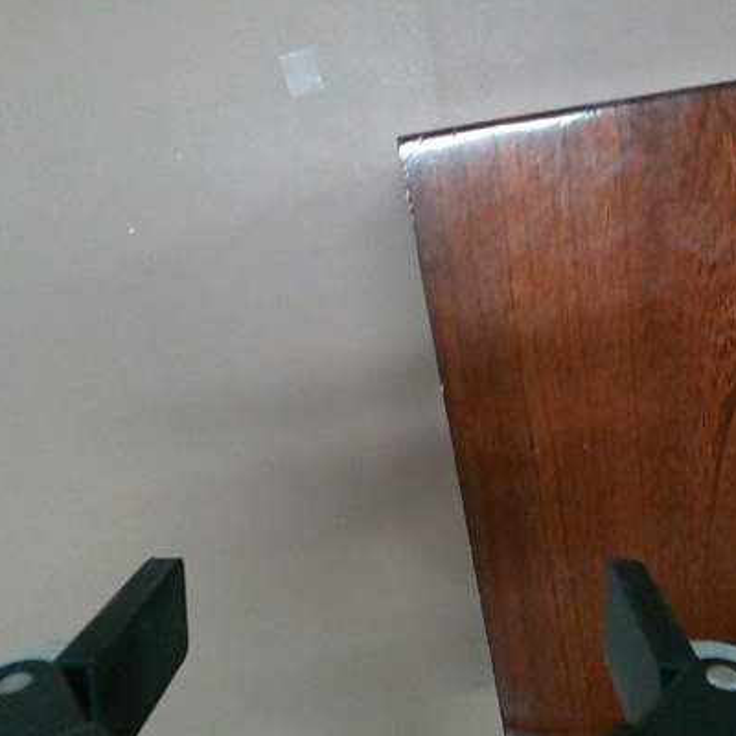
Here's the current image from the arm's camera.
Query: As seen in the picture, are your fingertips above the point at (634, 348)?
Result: no
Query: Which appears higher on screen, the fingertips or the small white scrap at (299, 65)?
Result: the small white scrap at (299, 65)
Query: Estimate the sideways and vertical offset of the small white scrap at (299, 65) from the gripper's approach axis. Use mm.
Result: left by 91 mm / up by 209 mm
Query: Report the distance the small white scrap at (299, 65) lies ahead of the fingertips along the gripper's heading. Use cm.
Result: 35.5 cm
